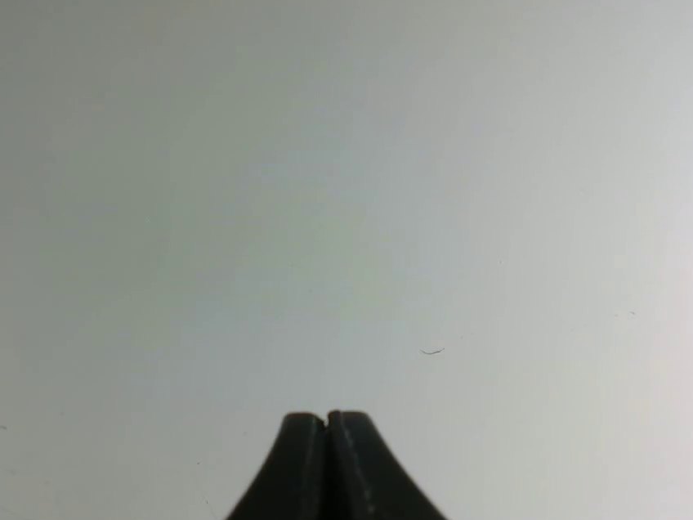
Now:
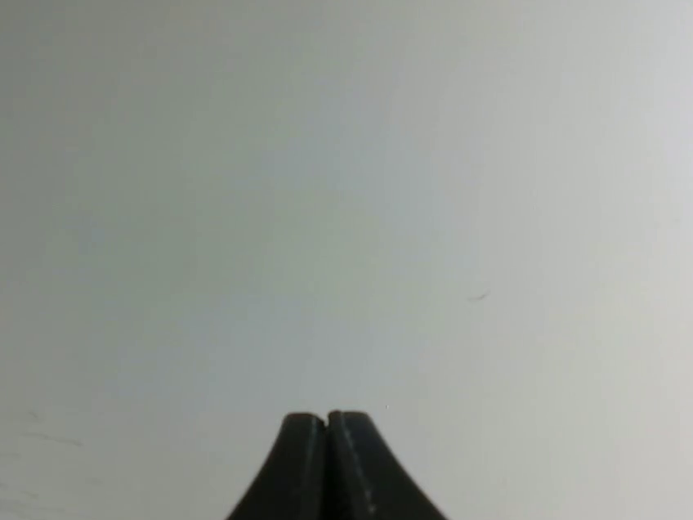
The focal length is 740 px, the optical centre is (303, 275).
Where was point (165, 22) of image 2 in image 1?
[193, 77]
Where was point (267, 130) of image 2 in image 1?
[270, 197]
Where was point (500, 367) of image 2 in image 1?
[449, 467]
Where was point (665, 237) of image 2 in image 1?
[624, 371]
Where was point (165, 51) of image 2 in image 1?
[187, 103]
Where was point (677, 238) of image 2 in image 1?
[635, 374]
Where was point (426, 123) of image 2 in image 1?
[420, 221]
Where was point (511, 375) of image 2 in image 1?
[458, 477]
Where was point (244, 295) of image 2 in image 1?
[215, 350]
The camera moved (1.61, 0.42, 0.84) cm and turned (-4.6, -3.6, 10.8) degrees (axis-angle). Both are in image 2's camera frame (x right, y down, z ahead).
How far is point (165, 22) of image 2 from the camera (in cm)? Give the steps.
In image 1: (193, 77)
Lens distortion: small
Without the rotation = (193, 77) rotated by (4.6, 3.6, -10.8) degrees = (197, 35)
Disparity in x = 197 - 165 = 32 px
Pixels from centre = 197 - 303 = -106 px
Depth = (focal length × move right - pixels from centre × move ahead) / disparity = (740 × 1.61 - (-106) × 0.84) / 32 = (1191.4 - (-89.04)) / 32 = 1280.44 / 32 = 40.0 cm
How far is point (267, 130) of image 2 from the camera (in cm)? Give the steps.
In image 1: (270, 197)
Lens distortion: small
Without the rotation = (270, 197) rotated by (4.6, 3.6, -10.8) degrees = (296, 140)
Disparity in x = 296 - 267 = 29 px
Pixels from centre = 296 - 303 = -7 px
Depth = (focal length × move right - pixels from centre × move ahead) / disparity = (740 × 1.61 - (-7) × 0.84) / 29 = (1191.4 - (-5.88)) / 29 = 1197.28 / 29 = 41.3 cm
